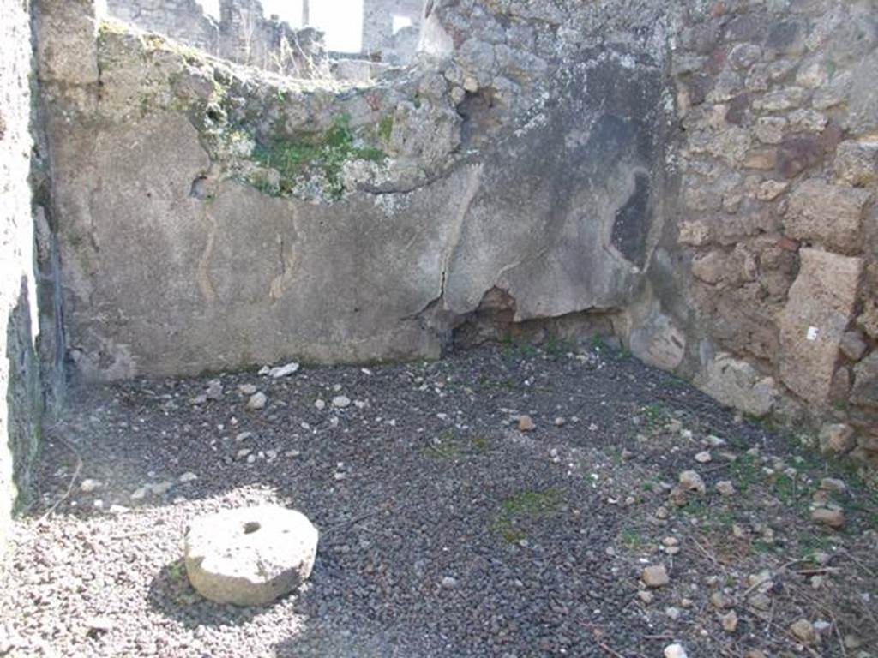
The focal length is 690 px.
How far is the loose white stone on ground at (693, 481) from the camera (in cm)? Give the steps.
Opposite edges: (678, 482), (704, 483)
Actual span: about 9.0 cm
Apparent span = sqrt((704 - 678)^2 + (483 - 482)^2) = 26 px
Distance from the camera = focal length * actual span / apparent span = 690 * 9.0 / 26 = 238.8 cm
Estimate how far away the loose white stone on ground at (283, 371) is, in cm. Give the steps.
Opposite edges: (268, 374), (299, 366)
Actual span: about 13.6 cm
Apparent span = sqrt((299 - 268)^2 + (374 - 366)^2) = 32 px
Distance from the camera = focal length * actual span / apparent span = 690 * 13.6 / 32 = 293.2 cm
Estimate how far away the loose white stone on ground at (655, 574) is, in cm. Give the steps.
Opposite edges: (641, 576), (669, 576)
Actual span: about 7.9 cm
Apparent span = 669 - 641 = 28 px
Distance from the camera = focal length * actual span / apparent span = 690 * 7.9 / 28 = 194.7 cm
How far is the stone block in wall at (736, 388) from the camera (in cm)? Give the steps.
Opposite edges: (705, 364), (773, 406)
Actual span: about 33.1 cm
Apparent span = sqrt((773 - 705)^2 + (406 - 364)^2) = 80 px
Distance from the camera = focal length * actual span / apparent span = 690 * 33.1 / 80 = 285.5 cm
